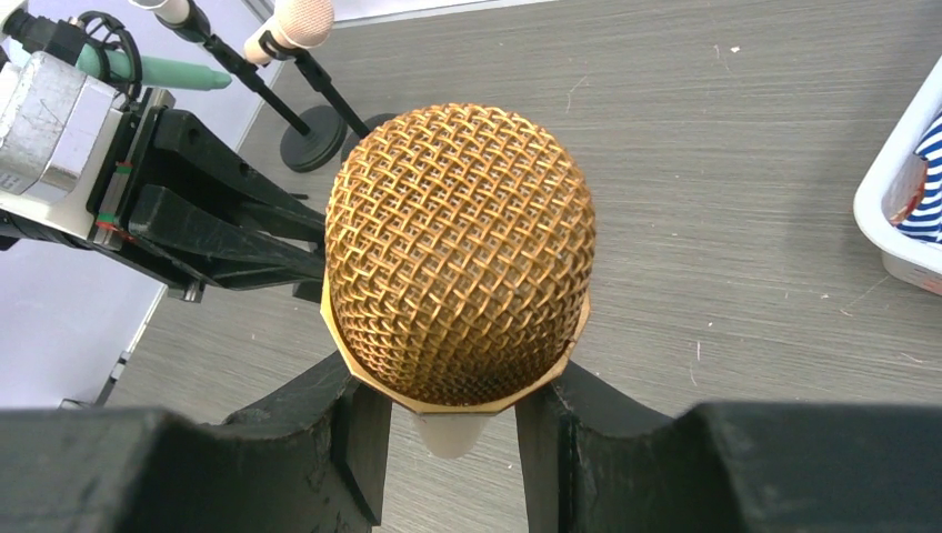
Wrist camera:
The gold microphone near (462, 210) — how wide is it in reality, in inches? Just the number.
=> 2.1
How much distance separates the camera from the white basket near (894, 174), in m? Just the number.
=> 0.299
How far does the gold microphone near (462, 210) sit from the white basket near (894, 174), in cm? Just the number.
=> 35.4
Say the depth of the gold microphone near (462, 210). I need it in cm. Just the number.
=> 7.6
